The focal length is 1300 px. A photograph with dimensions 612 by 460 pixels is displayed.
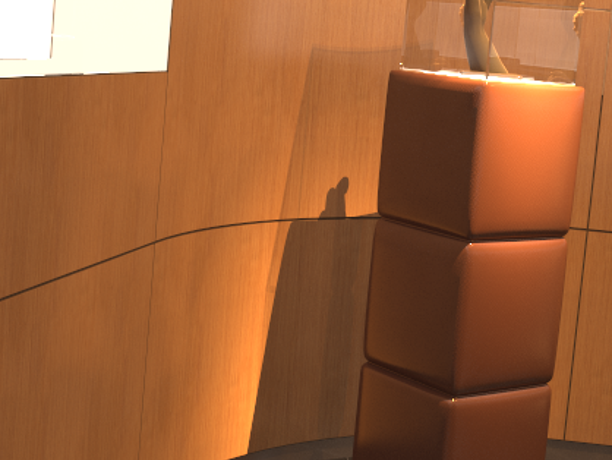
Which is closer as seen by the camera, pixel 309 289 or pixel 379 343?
pixel 379 343

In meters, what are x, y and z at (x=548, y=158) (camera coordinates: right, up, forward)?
(0.76, 0.22, 4.08)

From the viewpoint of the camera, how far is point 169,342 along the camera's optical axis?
411 centimetres

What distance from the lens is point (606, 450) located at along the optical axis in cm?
515

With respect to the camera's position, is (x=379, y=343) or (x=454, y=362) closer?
(x=454, y=362)

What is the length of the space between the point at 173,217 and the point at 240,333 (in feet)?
2.09

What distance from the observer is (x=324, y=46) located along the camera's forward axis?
453 cm

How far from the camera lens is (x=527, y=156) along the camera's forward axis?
4021mm

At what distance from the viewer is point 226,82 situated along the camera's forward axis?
4.18 m

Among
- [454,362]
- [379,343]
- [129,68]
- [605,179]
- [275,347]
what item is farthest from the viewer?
[605,179]

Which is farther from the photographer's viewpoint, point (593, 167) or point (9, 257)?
point (593, 167)

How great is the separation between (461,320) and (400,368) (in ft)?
1.08

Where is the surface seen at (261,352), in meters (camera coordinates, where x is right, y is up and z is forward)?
(-0.16, -0.43, 4.58)

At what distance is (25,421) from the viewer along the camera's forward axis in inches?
127

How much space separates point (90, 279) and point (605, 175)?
2.28 meters

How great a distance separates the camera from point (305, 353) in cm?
473

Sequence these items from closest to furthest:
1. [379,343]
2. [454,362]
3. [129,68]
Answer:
[129,68] < [454,362] < [379,343]

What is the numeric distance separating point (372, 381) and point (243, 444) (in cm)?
58

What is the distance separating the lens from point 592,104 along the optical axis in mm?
4899

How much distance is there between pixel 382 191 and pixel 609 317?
128 centimetres

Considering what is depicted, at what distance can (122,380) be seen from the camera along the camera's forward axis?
380cm

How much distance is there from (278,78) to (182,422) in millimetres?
1191

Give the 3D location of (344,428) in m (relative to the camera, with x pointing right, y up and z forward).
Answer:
(0.14, -0.74, 4.90)
